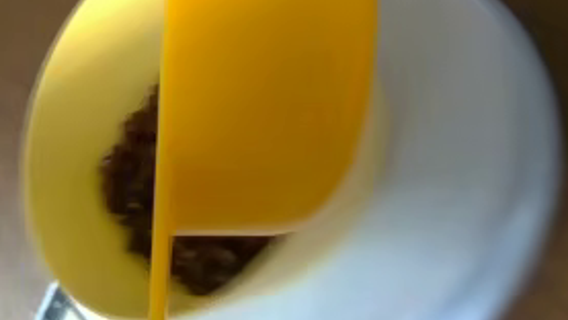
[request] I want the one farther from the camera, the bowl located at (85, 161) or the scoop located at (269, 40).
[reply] bowl
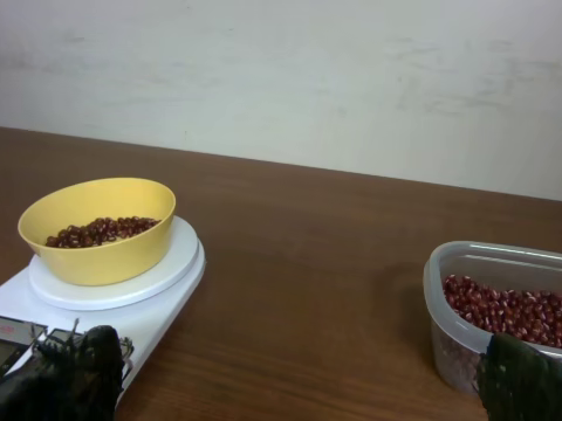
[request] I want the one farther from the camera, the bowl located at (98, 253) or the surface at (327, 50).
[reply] surface at (327, 50)
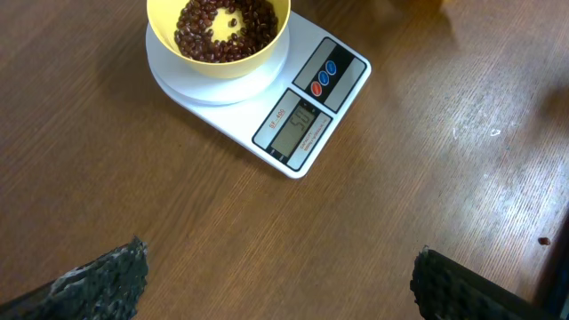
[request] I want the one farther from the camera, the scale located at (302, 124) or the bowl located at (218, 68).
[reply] scale
